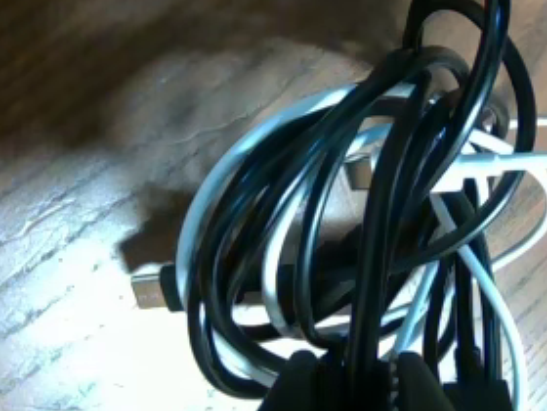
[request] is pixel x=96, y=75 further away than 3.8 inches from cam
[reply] yes
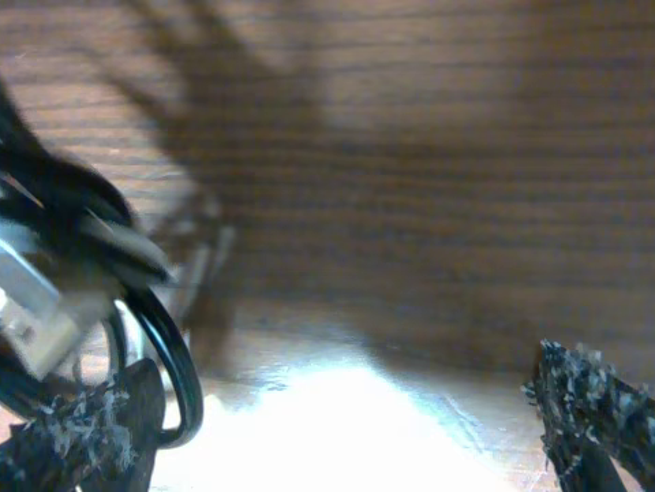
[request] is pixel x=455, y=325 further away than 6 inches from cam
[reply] no
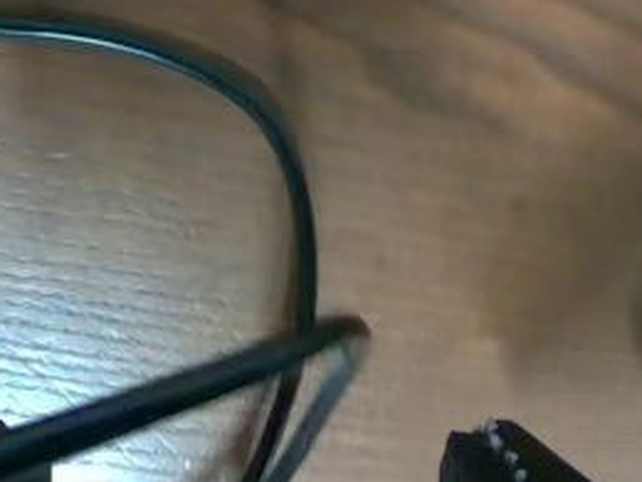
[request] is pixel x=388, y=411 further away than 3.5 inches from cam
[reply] yes
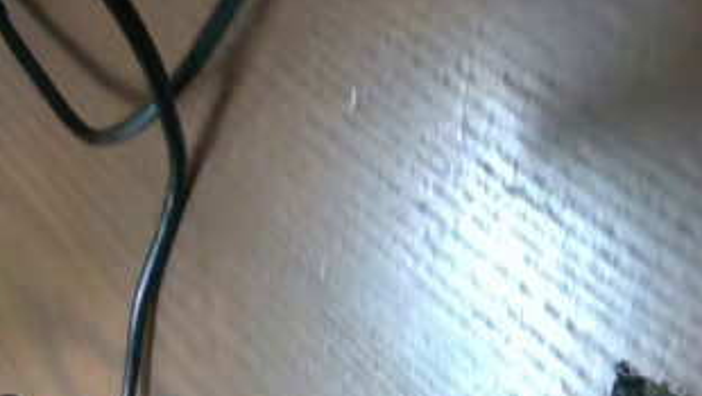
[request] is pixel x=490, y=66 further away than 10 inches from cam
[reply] no
